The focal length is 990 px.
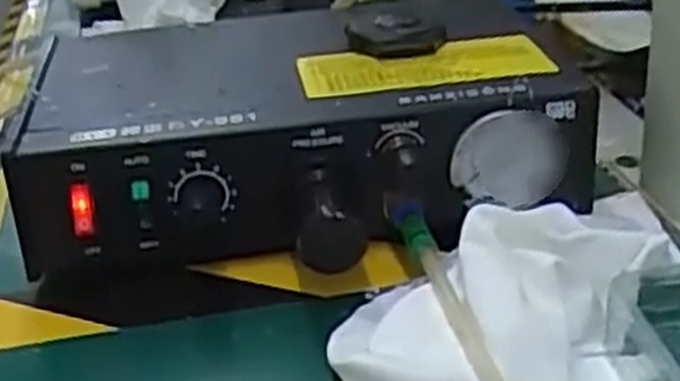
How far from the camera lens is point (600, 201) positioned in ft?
1.444

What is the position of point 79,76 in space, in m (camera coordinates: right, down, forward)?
(-0.122, -0.054, 0.460)

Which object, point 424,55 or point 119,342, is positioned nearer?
point 119,342

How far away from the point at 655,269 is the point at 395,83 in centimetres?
13.2

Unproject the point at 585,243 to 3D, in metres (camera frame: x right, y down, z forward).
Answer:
(0.089, 0.019, 0.365)

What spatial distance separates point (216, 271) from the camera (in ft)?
1.342

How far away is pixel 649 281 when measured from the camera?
0.361 meters

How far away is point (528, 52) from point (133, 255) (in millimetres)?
200

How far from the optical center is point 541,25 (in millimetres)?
597

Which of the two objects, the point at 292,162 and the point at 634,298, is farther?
the point at 292,162

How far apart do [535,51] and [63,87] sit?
8.50 inches

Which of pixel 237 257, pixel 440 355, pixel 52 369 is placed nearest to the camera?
pixel 440 355

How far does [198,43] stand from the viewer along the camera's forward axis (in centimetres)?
49.7

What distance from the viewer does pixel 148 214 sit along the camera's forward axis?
15.25 inches

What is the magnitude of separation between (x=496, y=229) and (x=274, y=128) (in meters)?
0.098

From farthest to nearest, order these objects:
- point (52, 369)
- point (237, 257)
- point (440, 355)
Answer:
point (237, 257) → point (52, 369) → point (440, 355)

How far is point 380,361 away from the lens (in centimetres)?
32.7

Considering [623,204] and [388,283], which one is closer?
[388,283]

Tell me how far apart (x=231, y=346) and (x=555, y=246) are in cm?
12.4

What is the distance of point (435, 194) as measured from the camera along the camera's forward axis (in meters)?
0.409

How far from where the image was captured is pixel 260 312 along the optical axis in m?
0.382

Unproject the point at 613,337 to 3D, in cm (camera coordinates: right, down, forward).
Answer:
(9.5, 5.1, 35.0)

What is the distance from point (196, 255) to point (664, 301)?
0.597ft
